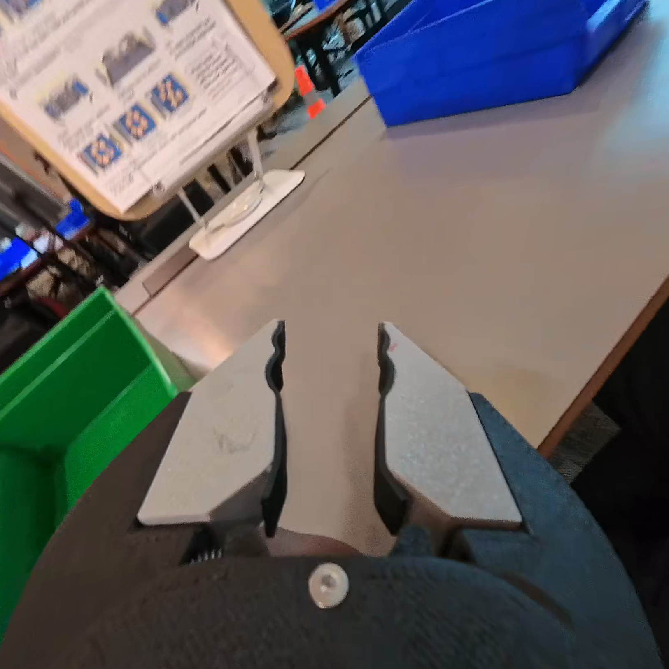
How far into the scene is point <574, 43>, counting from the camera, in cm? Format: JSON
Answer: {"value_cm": 33.2}
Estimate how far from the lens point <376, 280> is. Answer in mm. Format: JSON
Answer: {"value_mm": 323}
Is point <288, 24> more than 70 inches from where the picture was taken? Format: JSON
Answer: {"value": true}
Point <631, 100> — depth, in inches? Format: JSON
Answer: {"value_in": 12.3}
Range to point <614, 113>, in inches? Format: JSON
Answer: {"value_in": 12.3}
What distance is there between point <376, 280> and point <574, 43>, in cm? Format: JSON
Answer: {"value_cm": 28.9}
